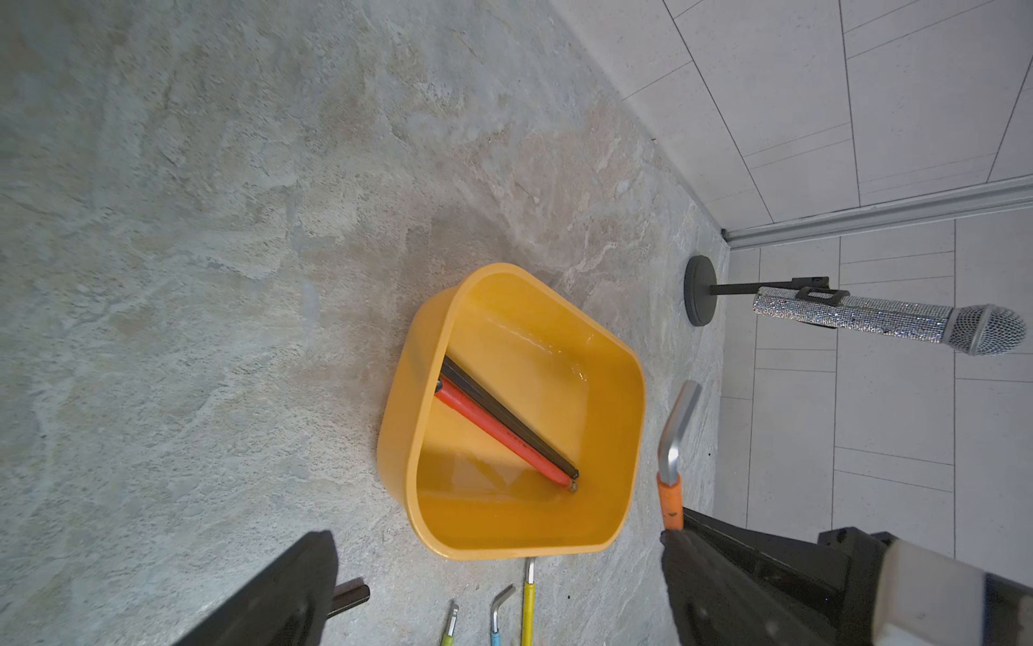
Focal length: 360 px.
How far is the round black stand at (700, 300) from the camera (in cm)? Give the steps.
True size ≈ 10.9 cm
Edges: (699, 255), (701, 325)
Size in the image = √((701 − 699)² + (325 − 255)²) = 70 px
Depth = focal length × true size / size in the image = 360 × 10.9 / 70 = 56.1 cm
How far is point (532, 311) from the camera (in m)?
0.278
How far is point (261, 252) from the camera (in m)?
0.185
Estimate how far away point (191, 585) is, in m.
0.167
